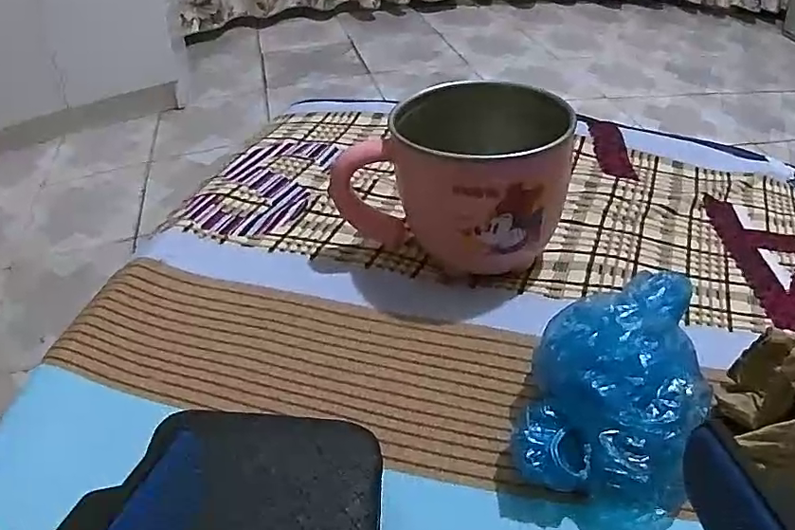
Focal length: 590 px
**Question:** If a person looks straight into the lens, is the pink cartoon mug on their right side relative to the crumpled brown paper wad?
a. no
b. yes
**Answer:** b

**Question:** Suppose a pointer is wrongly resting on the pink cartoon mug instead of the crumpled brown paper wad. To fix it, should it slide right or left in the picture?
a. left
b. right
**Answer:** b

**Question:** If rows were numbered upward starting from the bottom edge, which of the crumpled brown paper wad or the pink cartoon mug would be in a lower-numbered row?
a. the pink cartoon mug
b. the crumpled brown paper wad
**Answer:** b

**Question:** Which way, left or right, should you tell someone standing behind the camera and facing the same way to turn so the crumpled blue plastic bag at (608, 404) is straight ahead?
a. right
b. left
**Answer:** a

